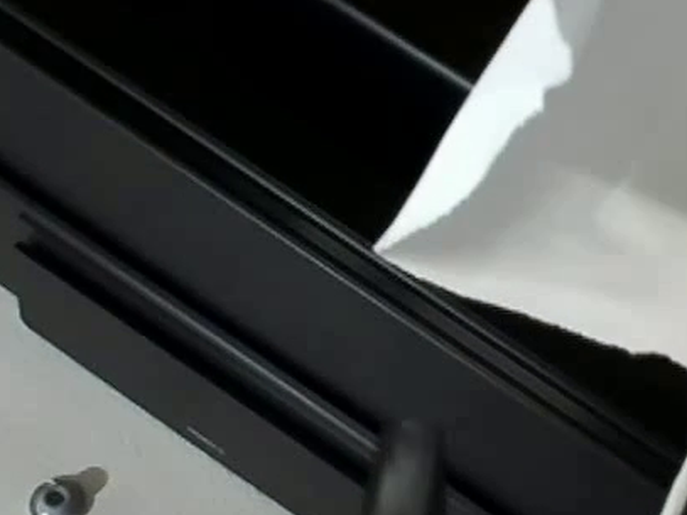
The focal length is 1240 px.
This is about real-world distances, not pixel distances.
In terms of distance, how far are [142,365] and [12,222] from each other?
24.4 cm

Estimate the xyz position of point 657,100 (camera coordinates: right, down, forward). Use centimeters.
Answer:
(6.4, -3.2, 24.8)

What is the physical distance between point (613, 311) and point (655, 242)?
0.016 m

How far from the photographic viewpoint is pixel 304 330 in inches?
53.85

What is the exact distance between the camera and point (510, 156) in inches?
9.34

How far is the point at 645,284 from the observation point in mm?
233

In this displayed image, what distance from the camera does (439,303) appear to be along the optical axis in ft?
4.101

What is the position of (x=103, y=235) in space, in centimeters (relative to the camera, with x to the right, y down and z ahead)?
(-27.8, -2.3, 155.2)

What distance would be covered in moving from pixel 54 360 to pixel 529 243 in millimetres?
1672

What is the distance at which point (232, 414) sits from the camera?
156.8 centimetres

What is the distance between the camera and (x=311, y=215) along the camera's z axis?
51.09 inches

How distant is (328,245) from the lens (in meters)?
1.293

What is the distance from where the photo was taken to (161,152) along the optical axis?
4.489 ft

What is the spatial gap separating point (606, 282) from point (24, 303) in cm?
165.2

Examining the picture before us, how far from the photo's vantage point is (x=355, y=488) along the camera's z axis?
56.73 inches

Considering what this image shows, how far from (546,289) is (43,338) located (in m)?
1.694

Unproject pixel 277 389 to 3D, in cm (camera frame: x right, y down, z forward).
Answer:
(-7.1, 14.9, 142.0)

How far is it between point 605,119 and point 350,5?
1.165 m
